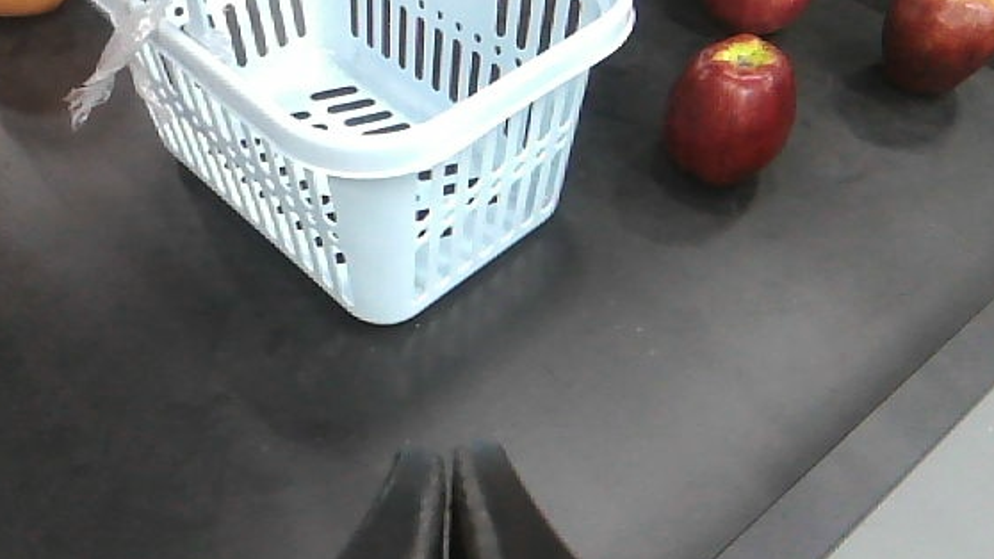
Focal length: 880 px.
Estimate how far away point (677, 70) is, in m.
0.616
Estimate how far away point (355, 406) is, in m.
0.438
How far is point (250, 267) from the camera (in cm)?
49.6
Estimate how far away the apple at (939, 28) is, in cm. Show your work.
Actual span ≈ 6.9 cm
Endpoints: (890, 4), (992, 55)
Apparent span = √((992 − 890)² + (55 − 4)²) = 114 px
Depth = focal length × actual span / apparent span = 880 × 6.9 / 114 = 53.3 cm
